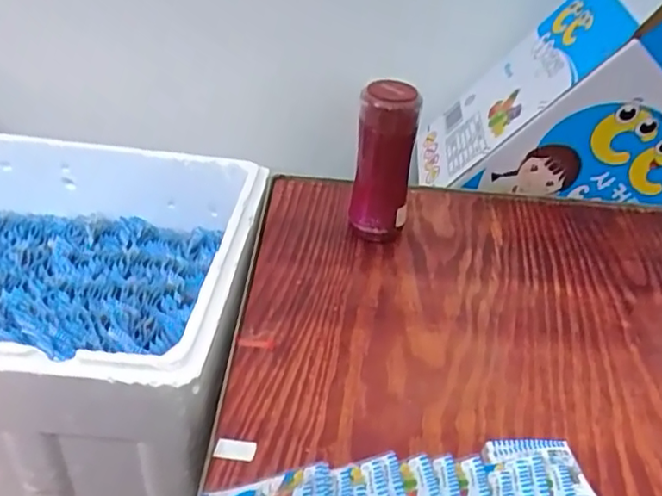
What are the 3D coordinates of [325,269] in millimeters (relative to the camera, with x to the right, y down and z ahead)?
(-6, 26, 715)

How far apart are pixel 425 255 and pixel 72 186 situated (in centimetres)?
51.5

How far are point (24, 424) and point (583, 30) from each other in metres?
0.807

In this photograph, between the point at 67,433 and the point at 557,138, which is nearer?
the point at 67,433

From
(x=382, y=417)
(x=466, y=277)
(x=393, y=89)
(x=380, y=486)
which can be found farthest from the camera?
(x=466, y=277)

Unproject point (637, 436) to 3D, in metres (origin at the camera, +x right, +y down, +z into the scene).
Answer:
(0.279, 0.172, 0.537)

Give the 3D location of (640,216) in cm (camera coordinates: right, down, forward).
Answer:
(43.8, -4.5, 83.5)

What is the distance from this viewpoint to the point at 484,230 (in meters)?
0.772

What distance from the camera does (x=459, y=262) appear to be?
0.727 metres

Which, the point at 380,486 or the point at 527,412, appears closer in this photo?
the point at 380,486

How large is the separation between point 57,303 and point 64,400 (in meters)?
0.252

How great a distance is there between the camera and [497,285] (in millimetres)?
680

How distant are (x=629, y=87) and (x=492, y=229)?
24.1 cm

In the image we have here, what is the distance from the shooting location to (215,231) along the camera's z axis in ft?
2.925

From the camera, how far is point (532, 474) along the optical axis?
0.448 meters

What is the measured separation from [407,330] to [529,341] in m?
0.128

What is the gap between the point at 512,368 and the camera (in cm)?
59.7

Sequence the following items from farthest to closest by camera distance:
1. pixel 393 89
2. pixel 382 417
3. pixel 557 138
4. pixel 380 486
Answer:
pixel 557 138
pixel 393 89
pixel 382 417
pixel 380 486

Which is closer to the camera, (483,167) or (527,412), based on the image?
(527,412)

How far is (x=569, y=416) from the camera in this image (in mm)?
551

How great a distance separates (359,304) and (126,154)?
0.420 meters

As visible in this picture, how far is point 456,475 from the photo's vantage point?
17.67 inches

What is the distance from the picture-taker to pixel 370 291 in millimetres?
687
